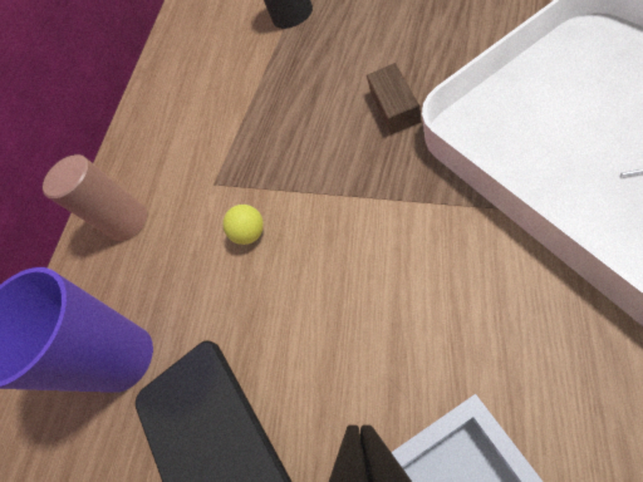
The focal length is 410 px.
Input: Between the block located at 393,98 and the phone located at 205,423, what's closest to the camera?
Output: phone
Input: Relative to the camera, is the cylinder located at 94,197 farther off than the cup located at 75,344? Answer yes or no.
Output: Yes.
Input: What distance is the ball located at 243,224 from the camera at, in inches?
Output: 11.9
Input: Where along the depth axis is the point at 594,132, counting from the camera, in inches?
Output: 11.1
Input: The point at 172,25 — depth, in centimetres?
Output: 52.2
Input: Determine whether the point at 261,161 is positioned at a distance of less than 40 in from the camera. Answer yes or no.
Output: Yes.
